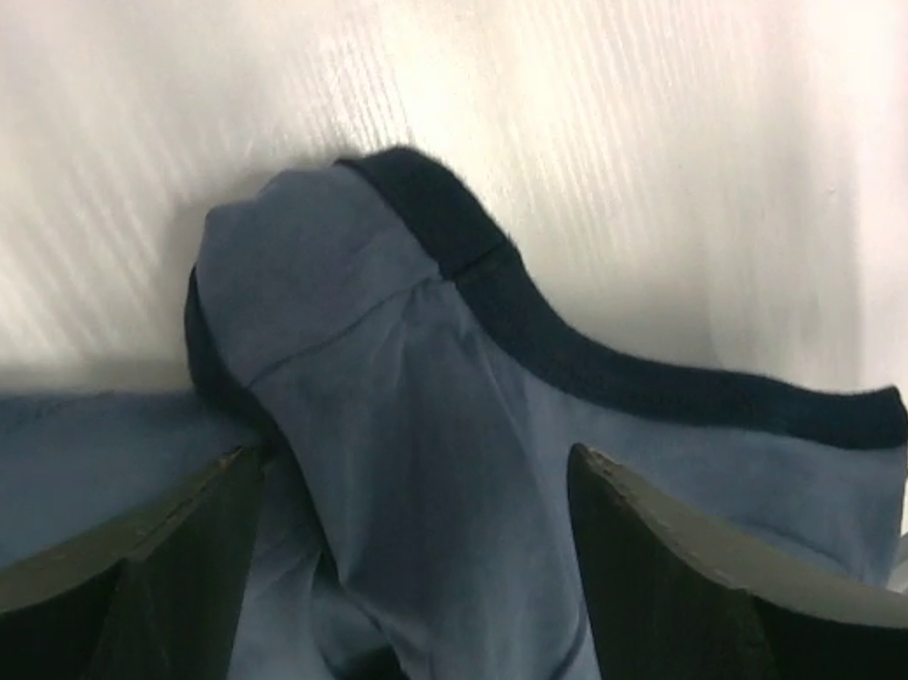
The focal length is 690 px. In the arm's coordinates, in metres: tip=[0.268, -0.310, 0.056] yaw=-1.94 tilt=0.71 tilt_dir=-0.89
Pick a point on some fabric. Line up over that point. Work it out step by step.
Fabric: at (368, 321)
Going straight down, the gripper lands at: (411, 464)
Gap right in the picture ≈ -0.008 m
Gap up in the picture ≈ 0.031 m
Picture right, in the arm's axes = (cos(yaw), sin(yaw)) = (cos(-1.94), sin(-1.94)) = (-0.361, -0.933)
Picture up, in the arm's axes = (-sin(yaw), cos(yaw)) = (0.933, -0.361)
Move = gap right × picture right + gap up × picture up = -0.008 × (-0.361, -0.933) + 0.031 × (0.933, -0.361) = (0.032, -0.004) m
New position = tip + move = (0.268, -0.310) + (0.032, -0.004) = (0.300, -0.314) m
Length of the move = √(0.032² + (-0.004)²) = 0.032 m
Lined up before the move (within 0.02 m)? 0.032 ≥ 0.02, so no
